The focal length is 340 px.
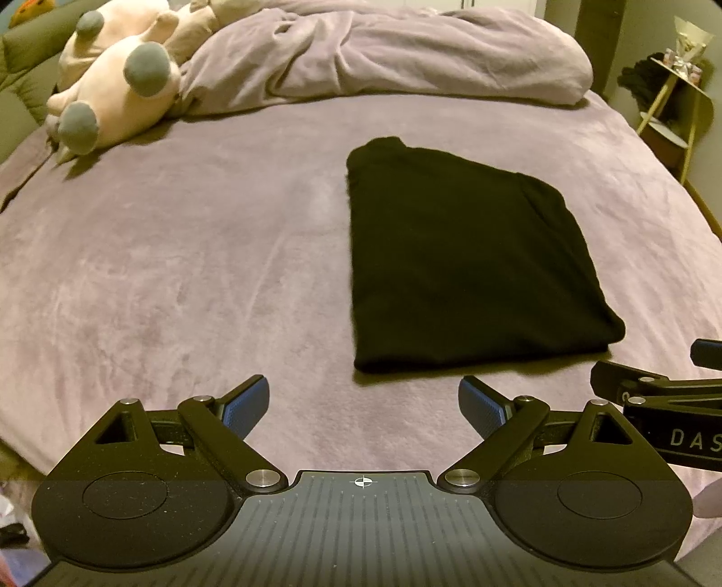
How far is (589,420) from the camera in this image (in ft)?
0.24

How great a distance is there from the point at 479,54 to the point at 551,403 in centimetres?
63.3

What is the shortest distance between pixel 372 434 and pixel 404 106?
52.3 cm

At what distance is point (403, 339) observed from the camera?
226mm

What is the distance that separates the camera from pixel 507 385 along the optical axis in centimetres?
22.6

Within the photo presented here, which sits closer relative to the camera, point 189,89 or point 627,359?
point 627,359

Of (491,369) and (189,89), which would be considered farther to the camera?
(189,89)

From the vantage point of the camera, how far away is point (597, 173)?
40.2 cm

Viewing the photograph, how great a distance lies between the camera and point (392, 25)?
1.835 feet

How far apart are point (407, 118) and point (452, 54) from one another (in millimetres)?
221

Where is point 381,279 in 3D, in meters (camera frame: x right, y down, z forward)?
(0.014, -0.014, 0.249)

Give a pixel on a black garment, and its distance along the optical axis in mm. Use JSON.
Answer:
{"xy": [469, 267], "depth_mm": 254}

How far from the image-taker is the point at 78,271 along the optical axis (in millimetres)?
306

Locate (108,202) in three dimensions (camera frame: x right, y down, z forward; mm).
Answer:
(-380, -144, 388)

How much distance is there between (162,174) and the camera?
1.379 ft

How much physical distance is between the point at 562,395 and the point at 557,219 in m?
0.17

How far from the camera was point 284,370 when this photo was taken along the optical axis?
237mm

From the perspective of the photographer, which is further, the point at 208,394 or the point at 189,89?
the point at 189,89

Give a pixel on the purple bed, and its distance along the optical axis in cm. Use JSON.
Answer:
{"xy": [180, 270], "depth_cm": 30.1}
